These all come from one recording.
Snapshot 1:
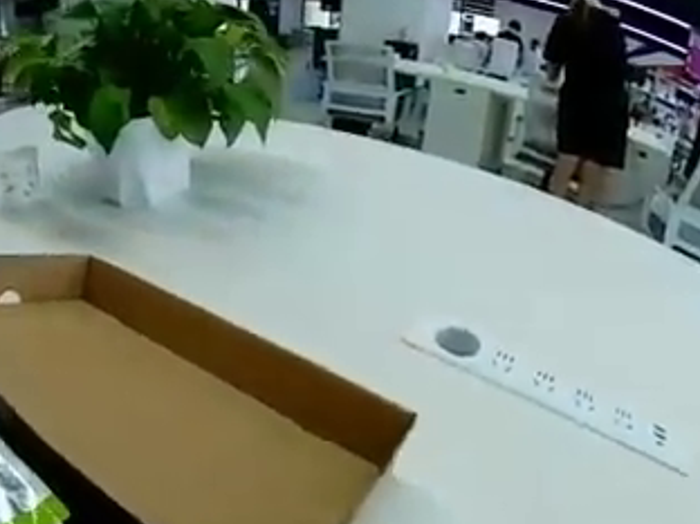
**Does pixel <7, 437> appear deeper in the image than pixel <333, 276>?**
nope

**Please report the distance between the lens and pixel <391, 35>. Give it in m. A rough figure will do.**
4.96

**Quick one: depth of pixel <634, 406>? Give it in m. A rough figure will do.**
0.37

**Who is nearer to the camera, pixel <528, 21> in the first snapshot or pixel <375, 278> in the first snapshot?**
pixel <375, 278> in the first snapshot

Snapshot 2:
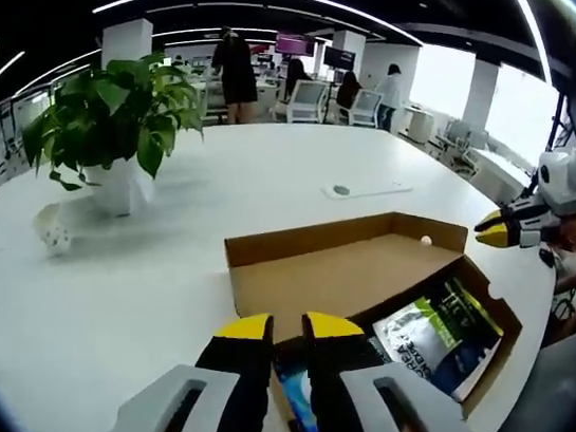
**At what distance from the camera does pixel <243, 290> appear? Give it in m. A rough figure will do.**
0.23

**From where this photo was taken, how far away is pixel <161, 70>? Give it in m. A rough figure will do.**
0.30

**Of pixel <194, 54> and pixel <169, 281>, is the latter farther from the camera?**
nope

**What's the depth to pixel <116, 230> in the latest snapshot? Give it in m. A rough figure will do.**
0.33

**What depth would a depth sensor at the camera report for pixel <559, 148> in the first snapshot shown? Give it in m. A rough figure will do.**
2.48

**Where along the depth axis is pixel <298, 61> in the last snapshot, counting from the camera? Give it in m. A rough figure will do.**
2.29

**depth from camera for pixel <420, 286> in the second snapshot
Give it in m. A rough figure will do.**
0.21

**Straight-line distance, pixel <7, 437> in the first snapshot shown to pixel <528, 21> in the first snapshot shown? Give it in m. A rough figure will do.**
7.22

